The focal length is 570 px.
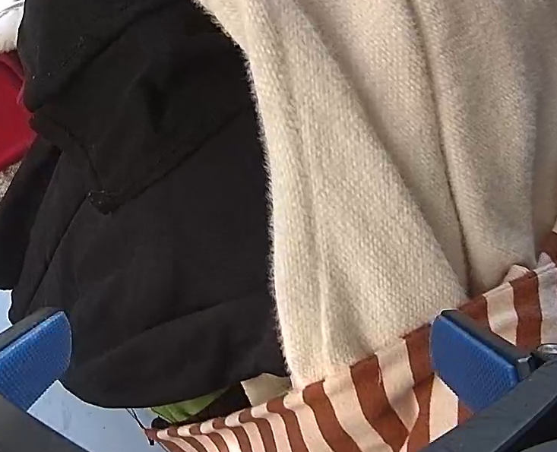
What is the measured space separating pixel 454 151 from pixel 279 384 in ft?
0.575

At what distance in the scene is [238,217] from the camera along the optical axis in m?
0.315

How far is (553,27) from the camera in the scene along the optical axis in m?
0.294

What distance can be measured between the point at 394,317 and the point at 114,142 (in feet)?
0.617

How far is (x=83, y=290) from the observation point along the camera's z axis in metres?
0.413

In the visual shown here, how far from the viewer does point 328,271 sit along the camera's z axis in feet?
0.961

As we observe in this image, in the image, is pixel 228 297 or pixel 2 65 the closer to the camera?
pixel 228 297

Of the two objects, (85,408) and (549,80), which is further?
(85,408)

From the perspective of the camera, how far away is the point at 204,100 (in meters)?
0.297

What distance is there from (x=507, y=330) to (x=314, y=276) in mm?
111

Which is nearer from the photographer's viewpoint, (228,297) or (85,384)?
(228,297)

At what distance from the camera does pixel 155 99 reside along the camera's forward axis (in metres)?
0.297

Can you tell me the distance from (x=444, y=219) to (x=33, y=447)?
263 mm

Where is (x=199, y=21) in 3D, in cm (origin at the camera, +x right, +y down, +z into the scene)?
(-4.1, -10.7, 28.2)

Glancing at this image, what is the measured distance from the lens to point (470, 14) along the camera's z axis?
268mm

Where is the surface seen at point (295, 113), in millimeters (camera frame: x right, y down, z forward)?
(8, -55, 274)

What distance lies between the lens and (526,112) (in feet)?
0.944
